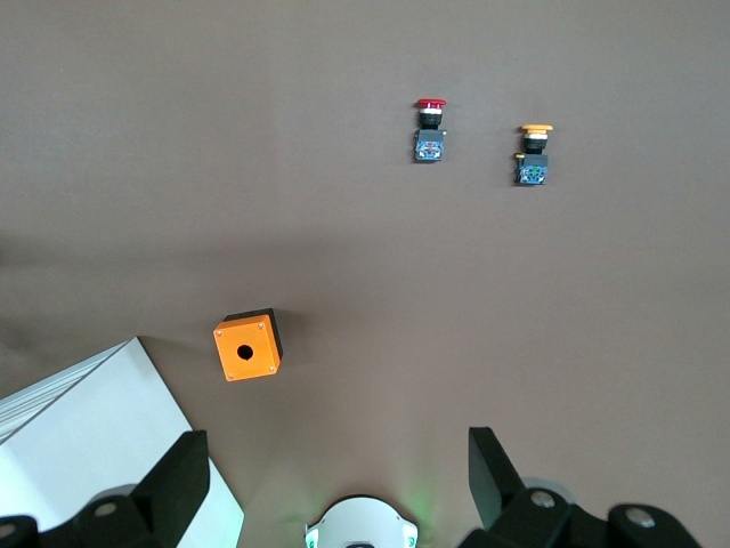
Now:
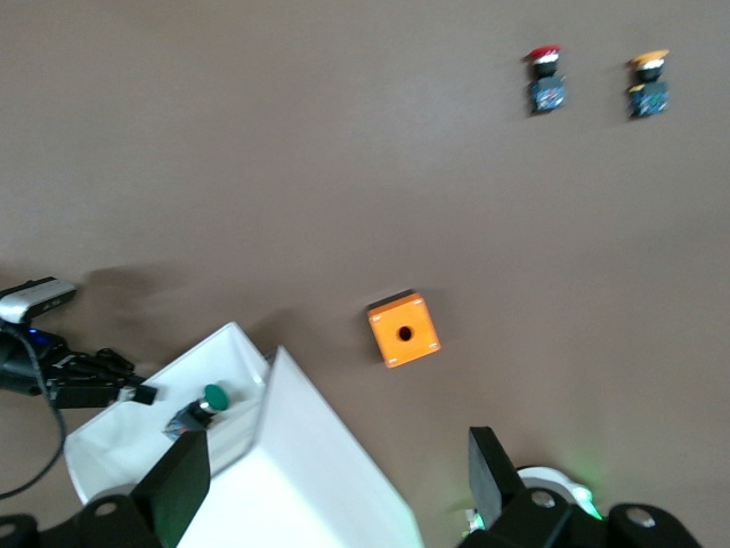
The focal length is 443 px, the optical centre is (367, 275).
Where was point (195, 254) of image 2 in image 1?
[62, 235]
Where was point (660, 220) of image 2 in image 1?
[528, 288]
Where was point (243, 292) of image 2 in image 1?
[105, 281]
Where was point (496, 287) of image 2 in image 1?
[355, 321]
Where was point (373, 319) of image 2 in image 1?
[217, 332]
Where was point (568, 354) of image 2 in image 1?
[418, 398]
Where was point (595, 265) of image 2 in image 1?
[457, 319]
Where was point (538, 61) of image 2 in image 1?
[424, 111]
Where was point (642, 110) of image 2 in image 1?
[522, 178]
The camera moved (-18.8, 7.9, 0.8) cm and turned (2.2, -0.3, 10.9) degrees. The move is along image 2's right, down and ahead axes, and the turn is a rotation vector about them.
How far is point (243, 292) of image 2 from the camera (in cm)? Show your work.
Same point in image 1: (105, 281)
Lens distortion: small
Corrected for the turn = (105, 281) rotated by (-2.2, 0.3, -10.9) degrees = (115, 347)
Disparity in x = 115 − 243 = -128 px
Pixels from centre = 115 − 367 = -252 px
Depth = (focal length × move right − pixels from centre × move ahead) ÷ disparity = (443 × (-18.8) − (-252) × 0.8) ÷ (-128) = (-8328.4 − (-201.6)) ÷ (-128) = -8126.8 ÷ (-128) = 63.5 cm
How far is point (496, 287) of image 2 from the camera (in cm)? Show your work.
Same point in image 1: (355, 321)
Lens distortion: small
Corrected for the turn = (355, 321) rotated by (-2.2, 0.3, -10.9) degrees = (368, 339)
Disparity in x = 368 − 496 = -128 px
Pixels from centre = 368 − 367 = 1 px
Depth = (focal length × move right − pixels from centre × move ahead) ÷ disparity = (443 × (-18.8) − 1 × 0.8) ÷ (-128) = (-8328.4 − 0.8) ÷ (-128) = -8329.2 ÷ (-128) = 65.1 cm
